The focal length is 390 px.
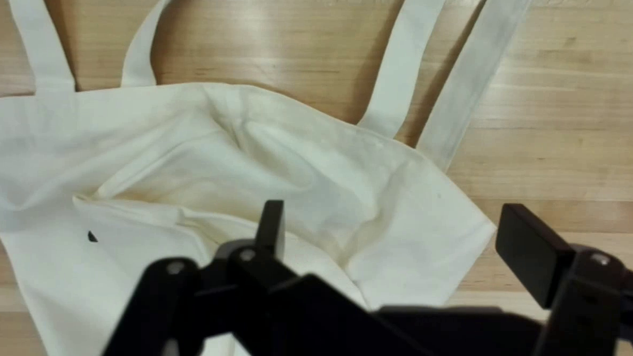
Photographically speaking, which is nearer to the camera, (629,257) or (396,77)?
(396,77)

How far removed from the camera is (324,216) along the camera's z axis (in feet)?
0.928

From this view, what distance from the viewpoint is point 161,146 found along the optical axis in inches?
10.34

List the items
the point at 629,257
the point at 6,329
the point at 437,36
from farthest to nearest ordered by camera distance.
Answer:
1. the point at 6,329
2. the point at 629,257
3. the point at 437,36

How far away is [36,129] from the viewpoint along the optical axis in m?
0.268

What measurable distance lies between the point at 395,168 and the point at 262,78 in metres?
0.108

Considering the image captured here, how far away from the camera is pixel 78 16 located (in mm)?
254

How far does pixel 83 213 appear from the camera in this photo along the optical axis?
0.906ft

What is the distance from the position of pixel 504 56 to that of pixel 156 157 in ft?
0.778

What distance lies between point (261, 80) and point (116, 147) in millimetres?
109

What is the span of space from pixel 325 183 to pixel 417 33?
0.371 ft

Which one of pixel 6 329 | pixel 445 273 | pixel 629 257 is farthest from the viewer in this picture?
pixel 6 329

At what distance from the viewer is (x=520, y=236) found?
14.3 centimetres

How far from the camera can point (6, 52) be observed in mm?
252

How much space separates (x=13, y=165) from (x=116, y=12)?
13.1 cm

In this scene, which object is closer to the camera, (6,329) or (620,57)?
(620,57)

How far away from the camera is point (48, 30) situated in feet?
0.811

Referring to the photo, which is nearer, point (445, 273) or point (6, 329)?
point (445, 273)

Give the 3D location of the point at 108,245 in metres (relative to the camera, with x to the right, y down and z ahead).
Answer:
(-0.151, 0.049, 0.288)

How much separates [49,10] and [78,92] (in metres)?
0.053

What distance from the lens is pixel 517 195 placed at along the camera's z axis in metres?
0.280

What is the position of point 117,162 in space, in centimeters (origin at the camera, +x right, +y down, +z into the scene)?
(-13.7, -1.1, 27.3)

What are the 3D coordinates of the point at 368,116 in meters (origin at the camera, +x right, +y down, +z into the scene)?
(0.035, -0.041, 0.260)
